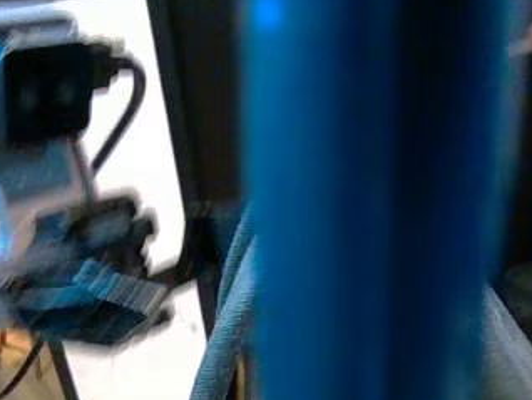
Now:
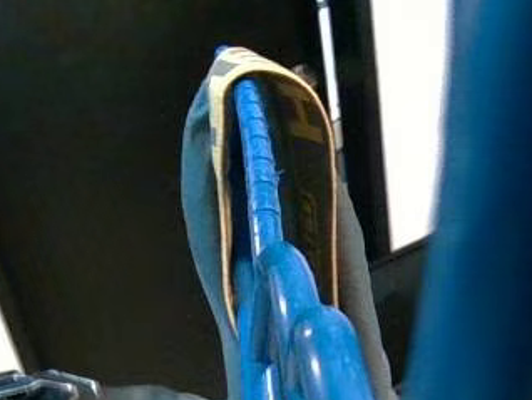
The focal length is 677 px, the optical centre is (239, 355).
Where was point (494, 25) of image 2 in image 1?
on the gripper
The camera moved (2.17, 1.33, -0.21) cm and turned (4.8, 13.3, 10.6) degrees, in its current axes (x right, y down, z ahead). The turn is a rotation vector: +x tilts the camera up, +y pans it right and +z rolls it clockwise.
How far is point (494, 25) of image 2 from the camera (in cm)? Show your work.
In image 1: it moves with the camera, so can't triangulate
Depth by eye ≈ 4.7 cm
